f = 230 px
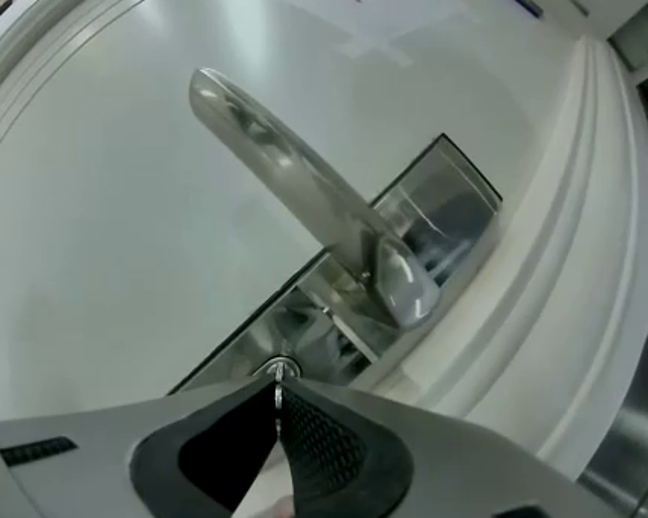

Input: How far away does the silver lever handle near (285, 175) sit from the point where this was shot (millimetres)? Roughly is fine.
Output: Approx. 76 mm.
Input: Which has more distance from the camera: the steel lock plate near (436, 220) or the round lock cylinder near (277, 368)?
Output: The steel lock plate.
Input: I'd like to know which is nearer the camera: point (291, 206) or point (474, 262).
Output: Point (291, 206).
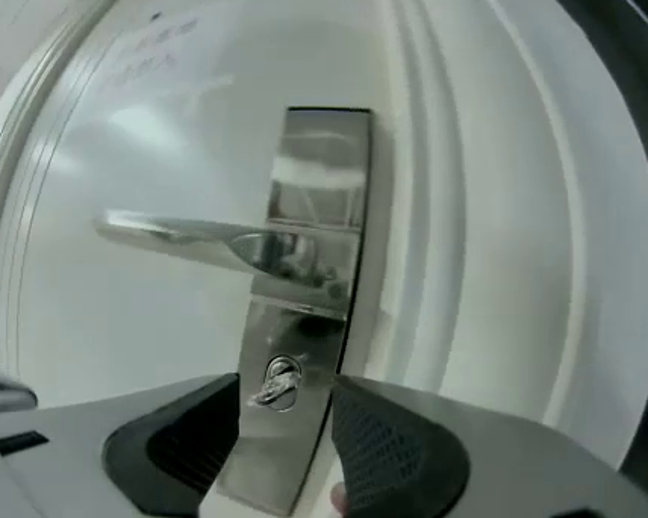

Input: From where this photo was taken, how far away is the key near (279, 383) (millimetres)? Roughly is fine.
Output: Approx. 136 mm.
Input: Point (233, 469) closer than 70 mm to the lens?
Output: Nope.
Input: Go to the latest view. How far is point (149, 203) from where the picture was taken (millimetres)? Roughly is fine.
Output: Approx. 173 mm.
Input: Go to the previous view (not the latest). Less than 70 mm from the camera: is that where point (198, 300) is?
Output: Nope.
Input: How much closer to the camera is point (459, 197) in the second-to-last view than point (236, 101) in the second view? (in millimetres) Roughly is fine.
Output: 28 mm.
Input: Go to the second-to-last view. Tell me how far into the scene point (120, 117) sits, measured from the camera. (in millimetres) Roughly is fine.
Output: Approx. 133 mm.
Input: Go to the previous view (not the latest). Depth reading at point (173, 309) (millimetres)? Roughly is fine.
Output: Approx. 125 mm.
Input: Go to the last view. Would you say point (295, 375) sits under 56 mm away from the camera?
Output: Nope.
